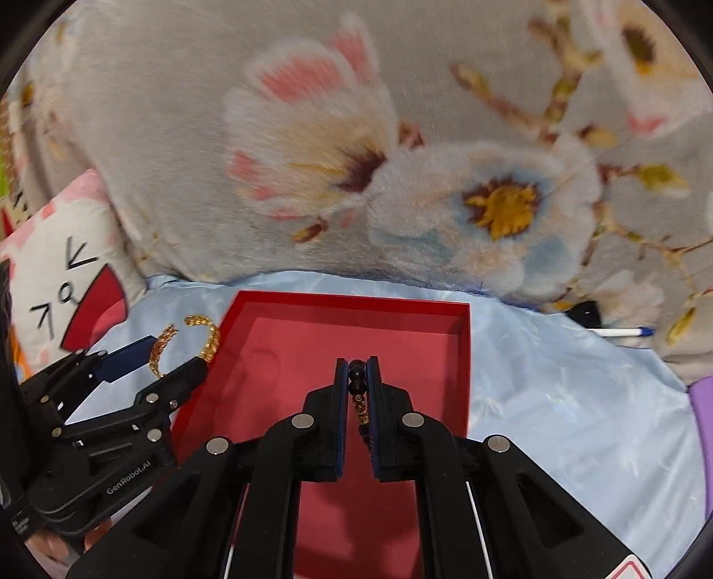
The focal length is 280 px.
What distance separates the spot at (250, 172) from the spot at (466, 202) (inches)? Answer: Around 8.0 inches.
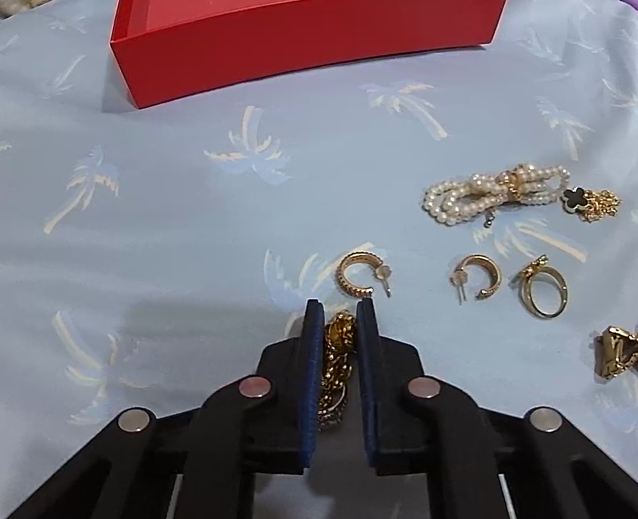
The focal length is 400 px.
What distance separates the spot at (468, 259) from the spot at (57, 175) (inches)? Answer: Around 7.9 inches.
